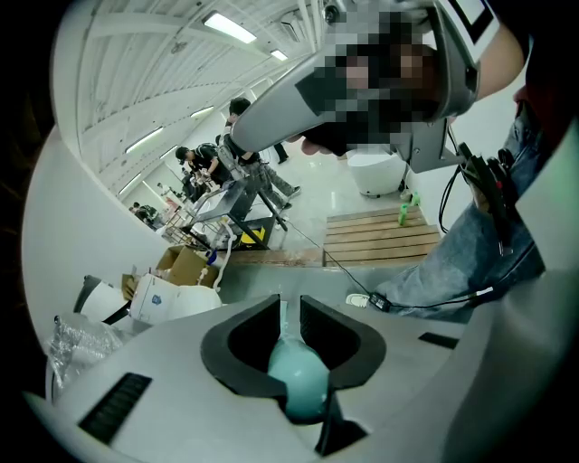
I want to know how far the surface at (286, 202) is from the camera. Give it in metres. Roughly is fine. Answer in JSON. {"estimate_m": 2.4}
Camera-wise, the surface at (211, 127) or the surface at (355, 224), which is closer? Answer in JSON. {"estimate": "surface at (355, 224)"}
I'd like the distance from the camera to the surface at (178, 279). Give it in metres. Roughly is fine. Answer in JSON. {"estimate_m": 1.1}
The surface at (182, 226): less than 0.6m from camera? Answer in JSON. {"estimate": false}
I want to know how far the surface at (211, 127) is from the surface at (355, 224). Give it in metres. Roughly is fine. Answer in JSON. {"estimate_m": 7.3}
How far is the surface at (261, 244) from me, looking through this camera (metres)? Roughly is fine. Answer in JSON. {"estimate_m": 1.4}
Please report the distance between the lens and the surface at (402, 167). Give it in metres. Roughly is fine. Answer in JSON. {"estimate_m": 1.3}
